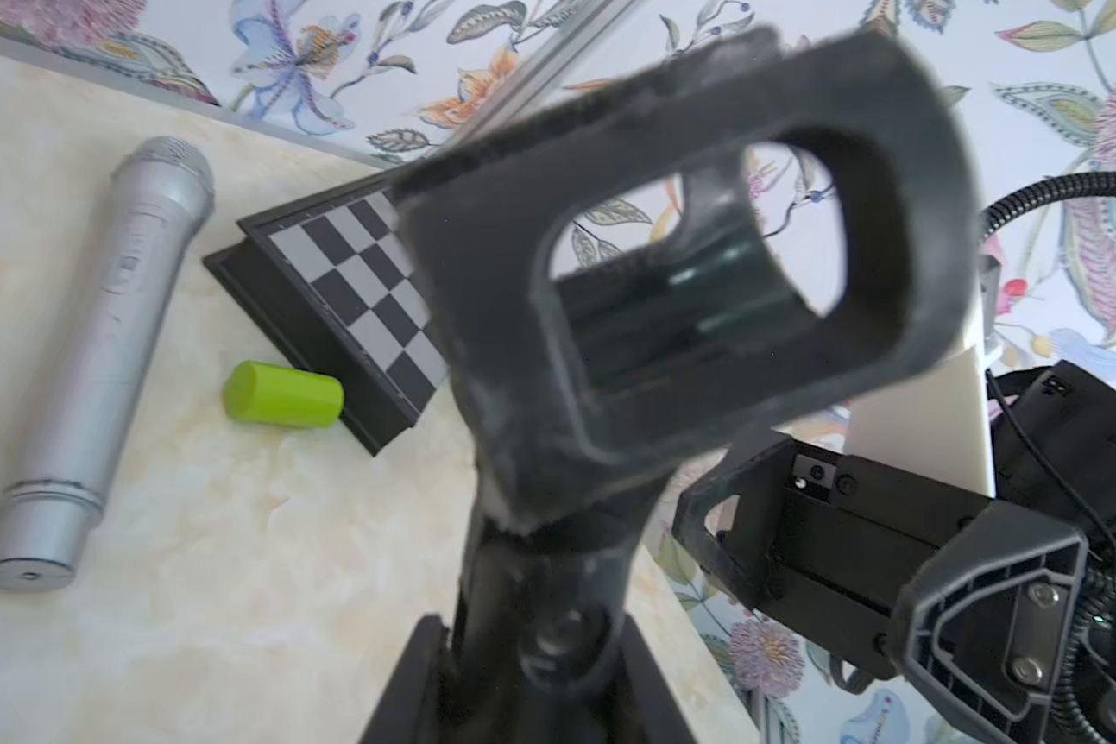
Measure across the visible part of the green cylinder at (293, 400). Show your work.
True size ≈ 6.3 cm
Edges: (224, 387), (341, 409)
Size in pixels = sqrt((341 - 224)^2 + (409 - 387)^2) = 119 px
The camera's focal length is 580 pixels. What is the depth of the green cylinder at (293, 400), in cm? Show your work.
Distance from the camera = focal length * true size / size in pixels = 580 * 6.3 / 119 = 30.7 cm
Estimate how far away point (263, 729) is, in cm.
24.1
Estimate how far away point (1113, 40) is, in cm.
55.9
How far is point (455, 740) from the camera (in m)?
0.072
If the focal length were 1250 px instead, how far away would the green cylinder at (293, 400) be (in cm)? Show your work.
Distance from the camera = focal length * true size / size in pixels = 1250 * 6.3 / 119 = 66.2 cm
